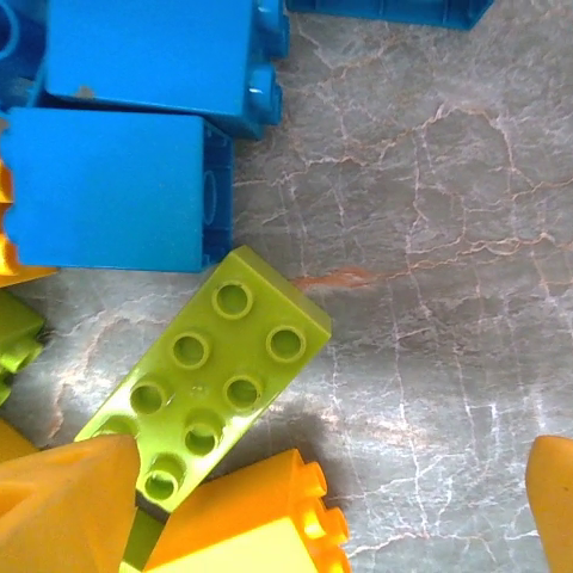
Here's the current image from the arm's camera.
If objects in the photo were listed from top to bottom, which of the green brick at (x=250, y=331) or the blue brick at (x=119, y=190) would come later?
the green brick
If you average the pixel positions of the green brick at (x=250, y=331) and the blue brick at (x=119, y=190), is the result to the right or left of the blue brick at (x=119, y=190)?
right
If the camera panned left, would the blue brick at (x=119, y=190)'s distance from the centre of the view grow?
no
